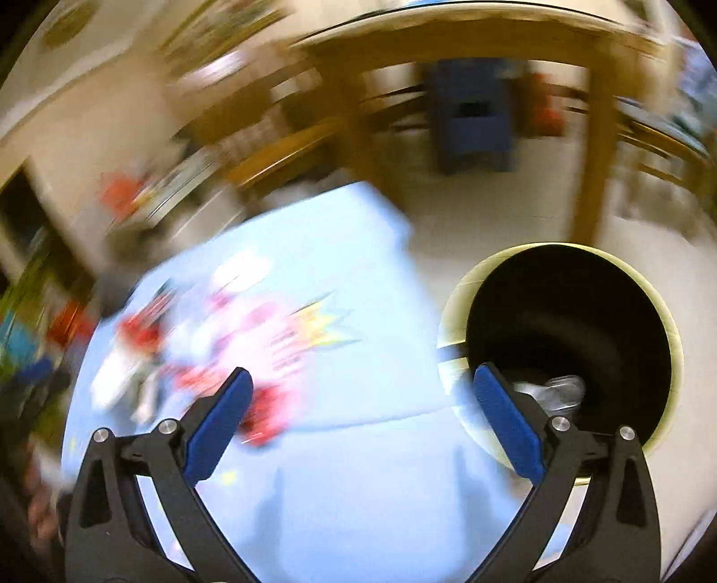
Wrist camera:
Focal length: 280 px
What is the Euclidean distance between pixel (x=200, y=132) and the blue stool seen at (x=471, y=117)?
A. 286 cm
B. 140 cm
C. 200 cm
A. 286 cm
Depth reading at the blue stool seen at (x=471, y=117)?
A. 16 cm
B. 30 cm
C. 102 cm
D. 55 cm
C. 102 cm
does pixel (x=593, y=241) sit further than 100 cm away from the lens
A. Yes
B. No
B. No
